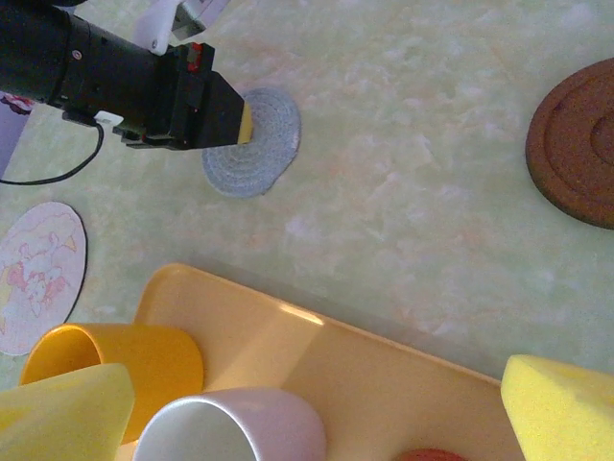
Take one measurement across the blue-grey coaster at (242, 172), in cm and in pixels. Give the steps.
Actual size: about 10.8 cm
Edges: (220, 192), (291, 97)
Size in pixels = sqrt((291 - 220)^2 + (192 - 97)^2) = 119 px
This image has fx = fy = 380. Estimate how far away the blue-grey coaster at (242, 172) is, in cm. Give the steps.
Distance = focal length * actual size / size in pixels = 380 * 10.8 / 119 = 34.5 cm
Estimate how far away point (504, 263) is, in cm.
23.5
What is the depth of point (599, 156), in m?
0.222
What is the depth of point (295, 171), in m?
0.318
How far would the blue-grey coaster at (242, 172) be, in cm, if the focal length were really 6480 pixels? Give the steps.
Distance = focal length * actual size / size in pixels = 6480 * 10.8 / 119 = 588.1 cm
